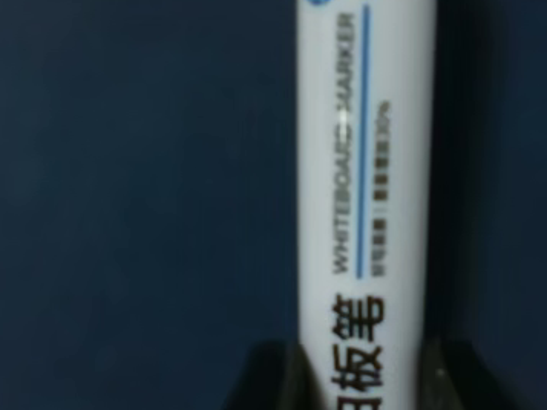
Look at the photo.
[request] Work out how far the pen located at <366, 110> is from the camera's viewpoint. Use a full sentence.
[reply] The camera is separated from the pen located at <366, 110> by 9.8 cm.
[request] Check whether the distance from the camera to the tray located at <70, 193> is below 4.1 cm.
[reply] No tray in view, so I can't say.
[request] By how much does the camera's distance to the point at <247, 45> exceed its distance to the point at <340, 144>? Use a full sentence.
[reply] The depth of the point at <247, 45> minus the depth of the point at <340, 144> comes out to 4.5 cm.
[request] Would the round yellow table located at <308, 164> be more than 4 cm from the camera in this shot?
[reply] No round yellow table in view, so I can't say.
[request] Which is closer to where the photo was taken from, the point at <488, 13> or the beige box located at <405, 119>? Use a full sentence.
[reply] I don't see a beige box.
